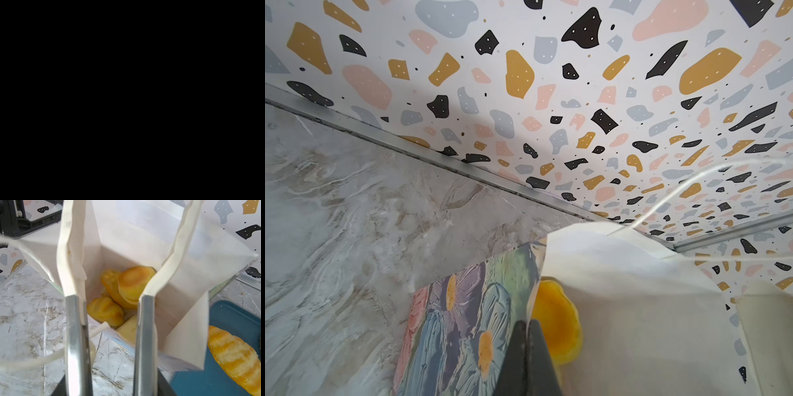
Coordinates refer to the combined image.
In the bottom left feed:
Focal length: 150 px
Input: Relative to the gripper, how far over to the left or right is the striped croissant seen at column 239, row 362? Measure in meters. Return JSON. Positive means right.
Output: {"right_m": 0.233}
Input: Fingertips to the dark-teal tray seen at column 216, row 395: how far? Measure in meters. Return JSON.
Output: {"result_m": 0.323}
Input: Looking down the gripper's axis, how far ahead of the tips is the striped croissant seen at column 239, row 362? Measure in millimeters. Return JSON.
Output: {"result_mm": 122}
